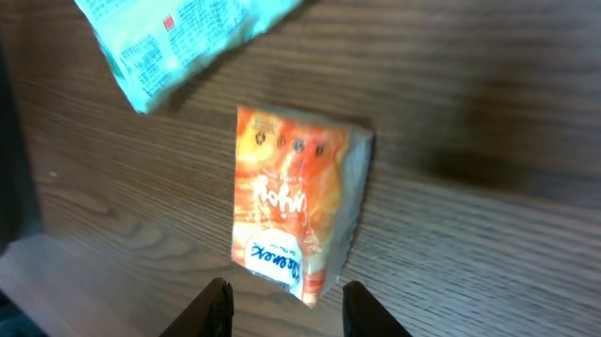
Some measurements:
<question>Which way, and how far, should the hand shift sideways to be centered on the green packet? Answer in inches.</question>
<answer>Left: 2.4 inches.</answer>
